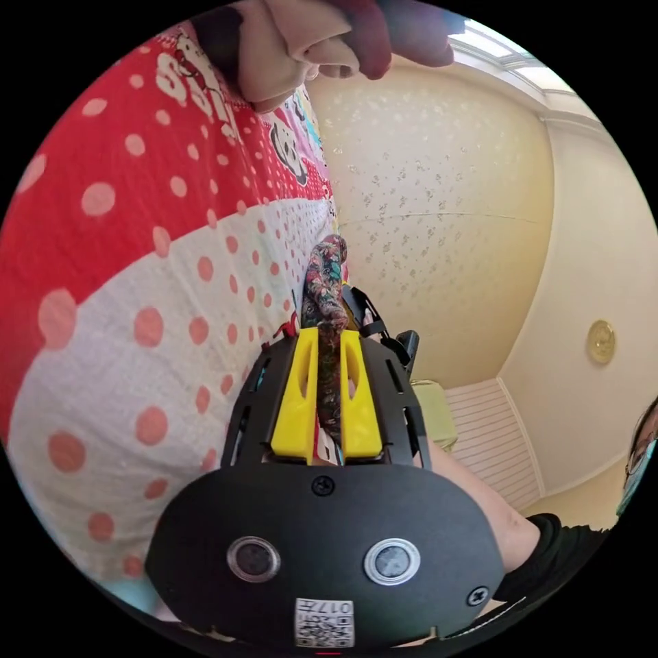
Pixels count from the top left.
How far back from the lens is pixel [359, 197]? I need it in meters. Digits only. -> 1.132
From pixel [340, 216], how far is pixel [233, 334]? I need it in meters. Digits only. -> 1.433
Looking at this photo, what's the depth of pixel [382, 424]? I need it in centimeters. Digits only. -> 6.9
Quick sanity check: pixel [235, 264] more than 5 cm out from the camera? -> Yes.
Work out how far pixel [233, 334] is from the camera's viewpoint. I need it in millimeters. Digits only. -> 76
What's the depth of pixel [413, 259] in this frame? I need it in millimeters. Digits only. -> 1390
